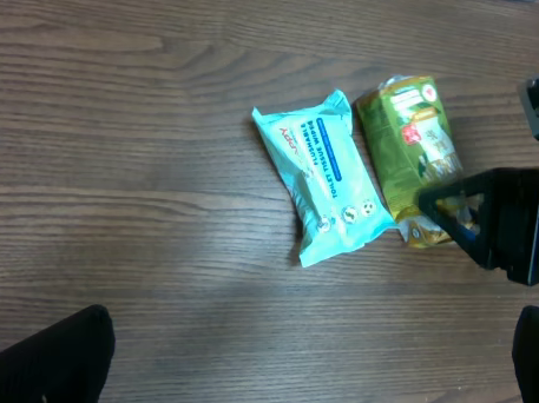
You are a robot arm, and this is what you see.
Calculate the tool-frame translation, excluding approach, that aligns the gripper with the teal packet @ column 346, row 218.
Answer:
3.0 cm to the right, 7.1 cm down
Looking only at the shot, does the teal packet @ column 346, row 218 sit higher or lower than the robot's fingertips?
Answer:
higher
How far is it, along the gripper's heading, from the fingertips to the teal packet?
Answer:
roughly 17.8 cm
